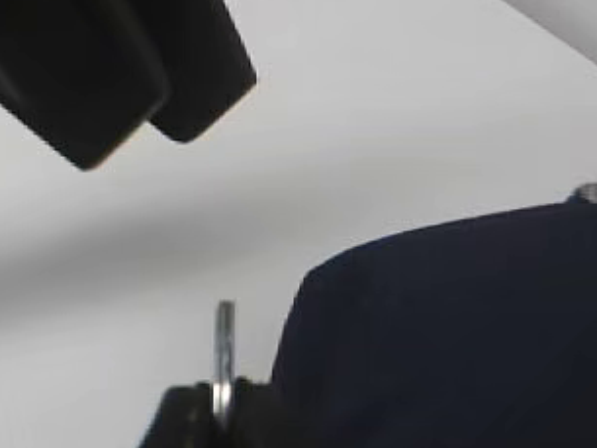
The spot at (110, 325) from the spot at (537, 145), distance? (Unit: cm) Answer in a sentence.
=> I'd say 28.1 cm.
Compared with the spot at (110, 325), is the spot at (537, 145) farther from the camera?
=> yes
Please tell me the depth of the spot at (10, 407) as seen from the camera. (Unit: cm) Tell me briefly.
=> Maybe 44.1 cm.
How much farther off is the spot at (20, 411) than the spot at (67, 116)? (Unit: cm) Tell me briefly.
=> About 26.2 cm further away.
